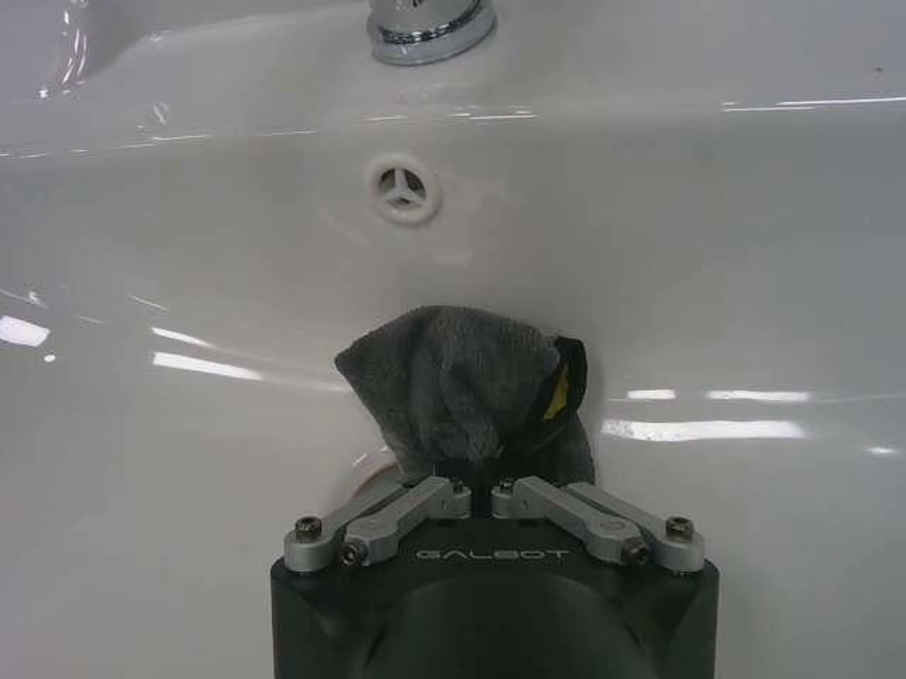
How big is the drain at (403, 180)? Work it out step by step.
True size ≈ 2.6 cm
Opposite edges: (403, 154), (403, 224)
Apparent size = 224 - 154 = 70 px
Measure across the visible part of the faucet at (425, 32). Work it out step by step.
True size ≈ 4.6 cm
Opposite edges: (368, 32), (490, 32)
Apparent size = 490 - 368 = 122 px
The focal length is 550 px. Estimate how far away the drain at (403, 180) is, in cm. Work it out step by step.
Depth = focal length · true size / apparent size = 550 · 2.6 / 70 = 20.4 cm
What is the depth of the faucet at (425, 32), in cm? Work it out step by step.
Depth = focal length · true size / apparent size = 550 · 4.6 / 122 = 20.7 cm
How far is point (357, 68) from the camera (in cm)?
21.4
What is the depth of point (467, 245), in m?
0.206
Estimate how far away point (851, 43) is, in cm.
15.9
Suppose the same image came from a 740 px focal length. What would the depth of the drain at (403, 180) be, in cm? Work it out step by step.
Depth = focal length · true size / apparent size = 740 · 2.6 / 70 = 27.5 cm
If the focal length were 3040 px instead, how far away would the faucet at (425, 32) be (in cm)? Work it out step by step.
Depth = focal length · true size / apparent size = 3040 · 4.6 / 122 = 114.6 cm
